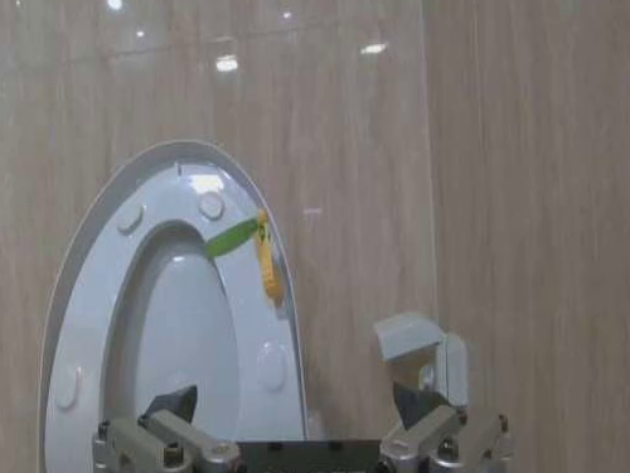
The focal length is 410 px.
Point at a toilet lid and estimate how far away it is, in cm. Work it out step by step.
Position in the image: (153, 315)
Edge pixels: (42, 356), (297, 329)
Size in the image = sqrt((297 - 42)^2 + (356 - 329)^2) = 256 px
True size ≈ 38.3 cm
Depth = focal length * true size / size in the image = 410 * 38.3 / 256 = 61.3 cm
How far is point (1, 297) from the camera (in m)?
0.929
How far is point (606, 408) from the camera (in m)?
0.399
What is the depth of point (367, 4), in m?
0.881
